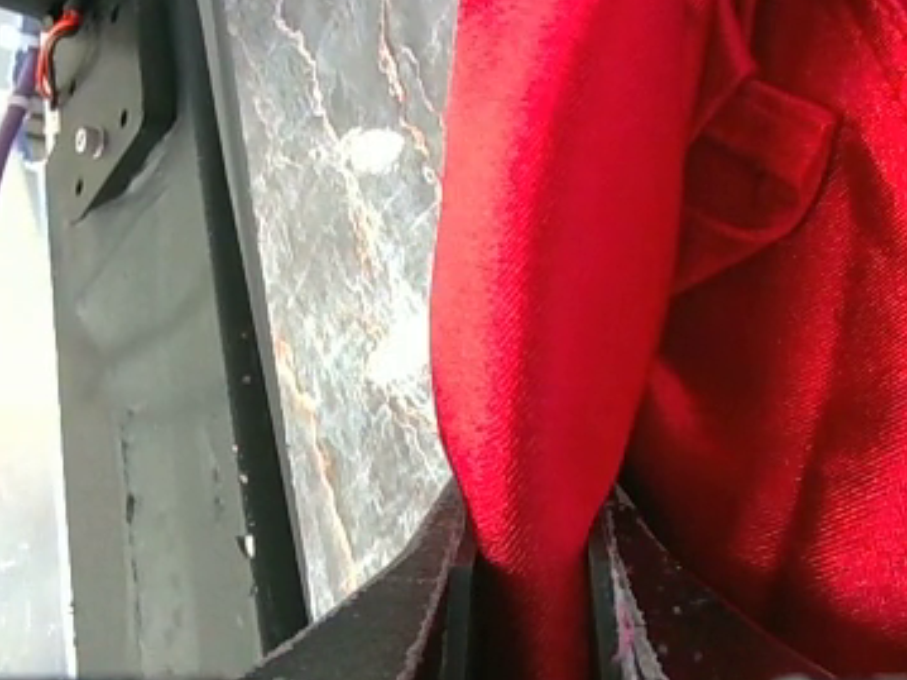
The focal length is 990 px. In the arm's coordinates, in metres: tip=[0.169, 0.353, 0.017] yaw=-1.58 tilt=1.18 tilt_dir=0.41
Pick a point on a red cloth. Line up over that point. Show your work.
Red cloth: pixel (756, 269)
Going straight down, the gripper lands at: (590, 504)
Error right in the picture ≈ 0.036 m
Error up in the picture ≈ 0.031 m
Picture right, in the arm's axes = (cos(yaw), sin(yaw)) = (cos(-1.58), sin(-1.58)) = (-0.009, -1.000)
Picture up, in the arm's axes = (-sin(yaw), cos(yaw)) = (1.000, -0.009)
Move = error right * picture right + error up * picture up = 0.036 * (-0.009, -1.000) + 0.031 * (1.000, -0.009) = (0.031, -0.036) m
Target = tip + move = (0.169, 0.353) + (0.031, -0.036) = (0.200, 0.317) m
Distance to move = sqrt(0.031^2 + (-0.036)^2) = 0.048 m
Lined up before the move (within 0.02 m)? 0.048 >= 0.02, so no
